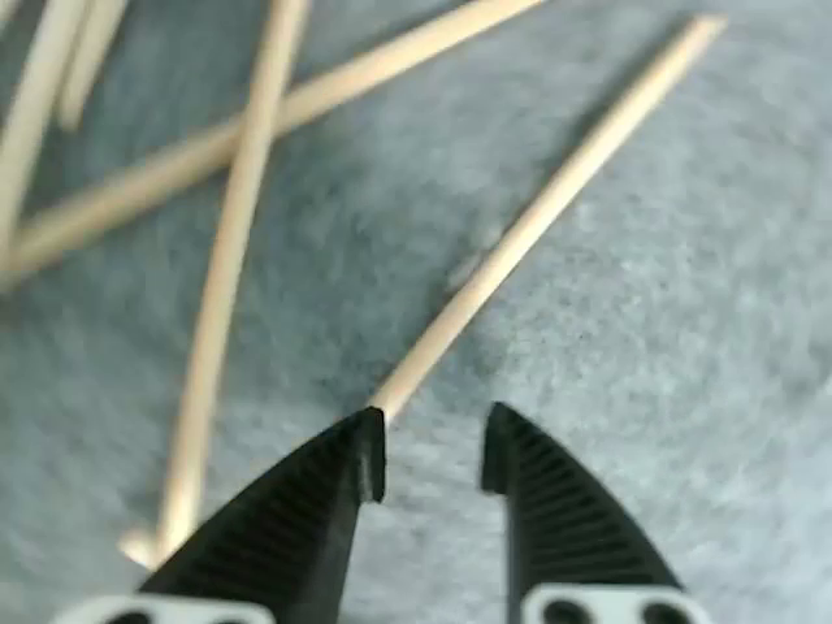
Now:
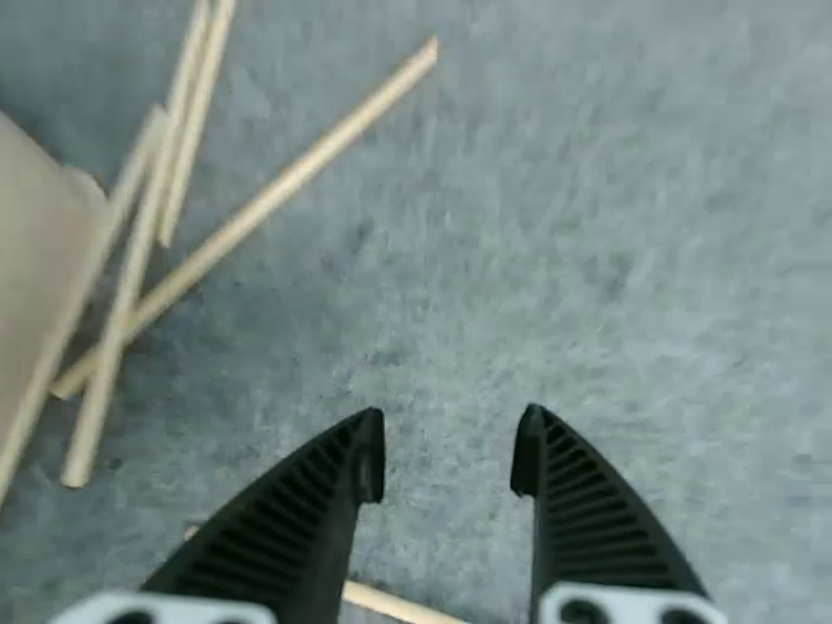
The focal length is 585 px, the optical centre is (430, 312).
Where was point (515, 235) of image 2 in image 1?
[680, 268]
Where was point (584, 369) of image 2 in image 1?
[711, 506]
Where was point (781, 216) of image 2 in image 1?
out of view
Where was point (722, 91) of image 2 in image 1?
out of view
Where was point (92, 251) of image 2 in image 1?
out of view
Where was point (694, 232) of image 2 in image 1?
out of view
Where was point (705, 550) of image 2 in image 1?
out of view
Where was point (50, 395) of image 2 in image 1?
out of view
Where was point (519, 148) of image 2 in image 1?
[736, 113]
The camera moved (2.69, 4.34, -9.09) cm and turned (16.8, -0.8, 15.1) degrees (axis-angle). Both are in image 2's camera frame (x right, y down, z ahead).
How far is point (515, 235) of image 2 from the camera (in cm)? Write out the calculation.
Same point in image 1: (680, 268)
Lens distortion: small
Without the rotation = (680, 268) rotated by (-16.8, 0.8, -15.1) degrees = (693, 373)
Disparity in x = 693 − 515 = 178 px
Pixels from centre = 693 − 430 = 263 px
Depth = (focal length × move right − pixels from centre × move ahead) ÷ disparity = (585 × 2.69 − 263 × (-9.09)) ÷ 178 = (1573.65 − (-2390.67)) ÷ 178 = 3964.32 ÷ 178 = 22.3 cm
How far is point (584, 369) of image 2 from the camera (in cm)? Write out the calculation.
Same point in image 1: (711, 506)
Lens distortion: small
Without the rotation = (711, 506) rotated by (-16.8, 0.8, -15.1) degrees = (832, 624)
Disparity in y = 624 − 369 = 255 px
Pixels from centre = 624 − 312 = 312 px
Depth = (focal length × move down − pixels from centre × move ahead) ÷ disparity = (585 × 4.34 − 312 × (-9.09)) ÷ 255 = (2538.9 − (-2836.08)) ÷ 255 = 5374.98 ÷ 255 = 21.1 cm
